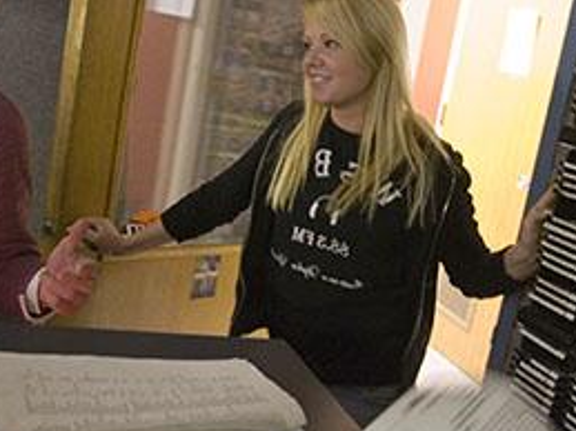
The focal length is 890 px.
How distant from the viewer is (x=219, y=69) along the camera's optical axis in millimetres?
2296

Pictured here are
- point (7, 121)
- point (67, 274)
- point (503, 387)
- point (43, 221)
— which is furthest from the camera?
point (43, 221)

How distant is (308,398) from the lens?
2.49ft

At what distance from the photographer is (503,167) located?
12.5 feet

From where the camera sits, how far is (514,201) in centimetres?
372

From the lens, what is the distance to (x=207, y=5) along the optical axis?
2.20m

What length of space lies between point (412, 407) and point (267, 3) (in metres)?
2.01

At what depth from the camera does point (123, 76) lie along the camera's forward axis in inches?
76.5

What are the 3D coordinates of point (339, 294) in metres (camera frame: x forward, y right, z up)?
(1.57, 0.09, -0.14)

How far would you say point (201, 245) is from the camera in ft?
7.54

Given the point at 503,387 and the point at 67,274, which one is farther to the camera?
the point at 67,274

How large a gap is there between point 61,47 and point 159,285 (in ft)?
2.11

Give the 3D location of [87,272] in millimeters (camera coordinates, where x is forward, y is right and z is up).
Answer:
(1035, -236, -67)

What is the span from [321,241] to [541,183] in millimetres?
438

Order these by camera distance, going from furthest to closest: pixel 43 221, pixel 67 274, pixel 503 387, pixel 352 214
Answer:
pixel 43 221 → pixel 352 214 → pixel 67 274 → pixel 503 387

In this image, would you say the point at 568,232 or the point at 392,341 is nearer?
the point at 568,232

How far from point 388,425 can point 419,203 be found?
3.87ft

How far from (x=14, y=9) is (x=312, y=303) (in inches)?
43.3

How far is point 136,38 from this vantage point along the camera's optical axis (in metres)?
1.94

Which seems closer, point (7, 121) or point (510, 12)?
point (7, 121)

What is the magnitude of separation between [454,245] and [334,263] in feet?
0.74

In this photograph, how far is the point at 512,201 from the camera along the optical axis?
148 inches

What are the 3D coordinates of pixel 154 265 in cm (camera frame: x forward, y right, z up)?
(214, -32, -12)
